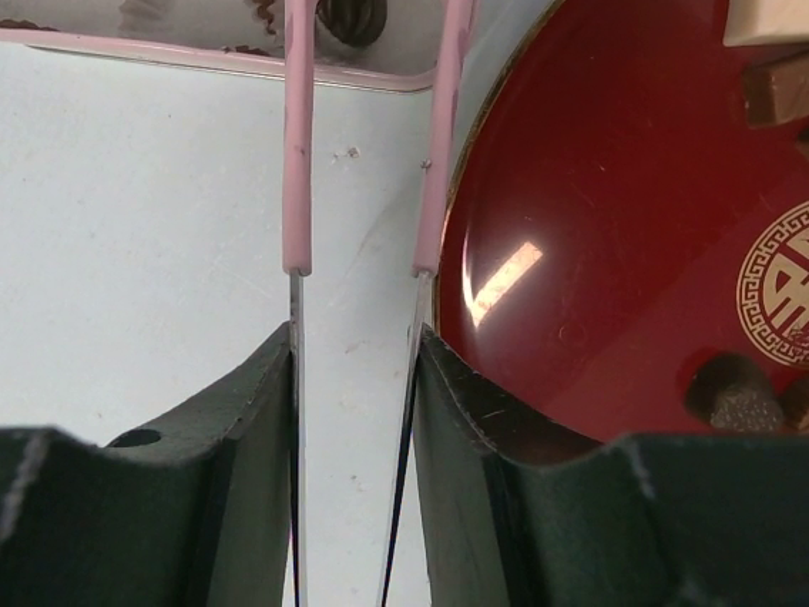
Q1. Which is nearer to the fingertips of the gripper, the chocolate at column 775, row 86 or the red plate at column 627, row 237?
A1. the red plate

